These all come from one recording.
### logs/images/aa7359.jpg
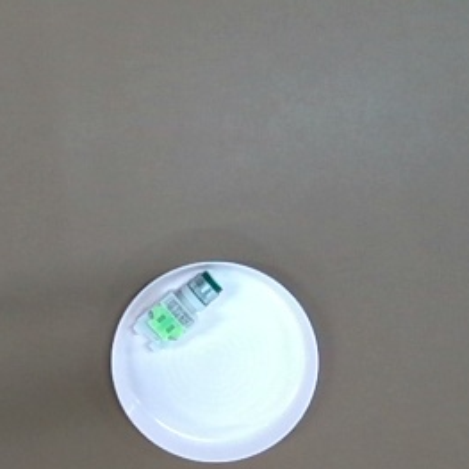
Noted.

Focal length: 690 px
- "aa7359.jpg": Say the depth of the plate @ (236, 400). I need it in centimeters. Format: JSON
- {"result_cm": 63.6}
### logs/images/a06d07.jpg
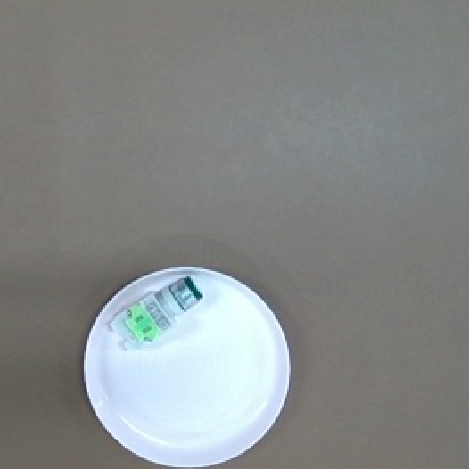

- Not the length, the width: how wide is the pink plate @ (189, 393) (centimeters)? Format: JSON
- {"result_cm": 18.7}
